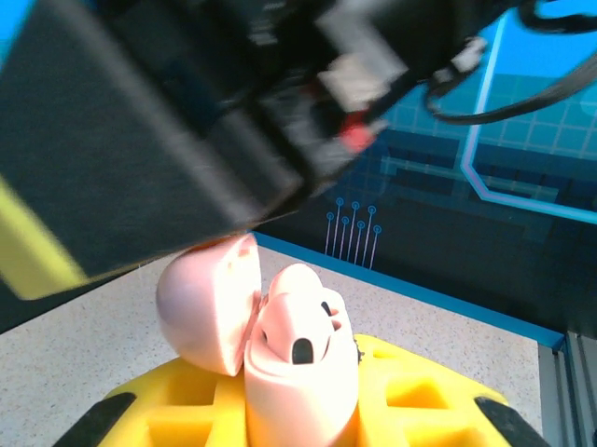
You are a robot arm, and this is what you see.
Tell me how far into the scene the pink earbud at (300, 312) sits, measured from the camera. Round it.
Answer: 6 cm
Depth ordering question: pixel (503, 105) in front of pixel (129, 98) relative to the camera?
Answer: no
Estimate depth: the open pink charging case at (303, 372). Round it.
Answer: 6 cm
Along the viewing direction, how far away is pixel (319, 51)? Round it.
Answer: 7 cm
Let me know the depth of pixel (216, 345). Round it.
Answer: 6 cm
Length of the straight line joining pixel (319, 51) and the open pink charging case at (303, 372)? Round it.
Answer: 6 cm
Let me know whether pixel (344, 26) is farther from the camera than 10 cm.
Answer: no
